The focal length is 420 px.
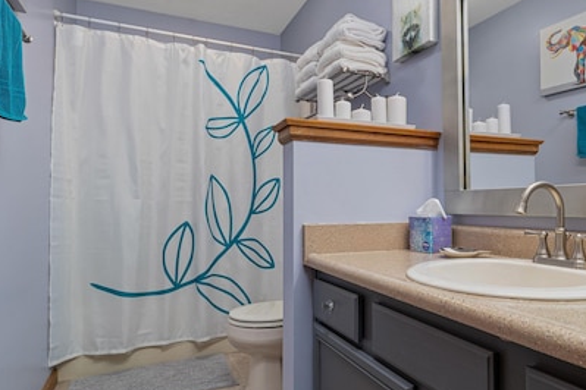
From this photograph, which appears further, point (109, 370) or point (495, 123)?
point (109, 370)

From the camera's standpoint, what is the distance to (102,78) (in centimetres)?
248

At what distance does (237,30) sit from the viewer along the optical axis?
11.7ft

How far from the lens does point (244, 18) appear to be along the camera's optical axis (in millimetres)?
3371

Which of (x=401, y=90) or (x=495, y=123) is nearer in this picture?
(x=495, y=123)

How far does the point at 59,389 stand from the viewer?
2.32 m

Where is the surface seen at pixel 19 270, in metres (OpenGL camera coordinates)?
(-1.05, -0.30, -1.82)

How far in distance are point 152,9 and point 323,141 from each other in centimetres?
253

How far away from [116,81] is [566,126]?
229cm

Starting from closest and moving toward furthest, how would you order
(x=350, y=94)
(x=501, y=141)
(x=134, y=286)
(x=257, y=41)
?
(x=501, y=141) → (x=350, y=94) → (x=134, y=286) → (x=257, y=41)

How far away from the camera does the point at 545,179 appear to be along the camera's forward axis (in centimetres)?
111

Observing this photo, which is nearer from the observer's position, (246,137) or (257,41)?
(246,137)

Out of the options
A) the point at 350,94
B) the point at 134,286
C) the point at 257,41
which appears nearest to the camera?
the point at 350,94

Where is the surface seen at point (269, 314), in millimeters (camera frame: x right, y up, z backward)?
(-99, -580, -2054)

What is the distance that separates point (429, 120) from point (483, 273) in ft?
2.44

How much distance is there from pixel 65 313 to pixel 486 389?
2.30 meters

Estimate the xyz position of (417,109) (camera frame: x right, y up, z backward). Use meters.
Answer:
(0.53, 0.36, -1.69)

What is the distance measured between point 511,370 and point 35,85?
2212mm

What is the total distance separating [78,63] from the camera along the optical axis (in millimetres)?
2441

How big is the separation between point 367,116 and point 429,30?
41cm

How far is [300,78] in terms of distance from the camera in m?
2.33

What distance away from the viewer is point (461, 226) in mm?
1405

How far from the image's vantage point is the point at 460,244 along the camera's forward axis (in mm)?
1407
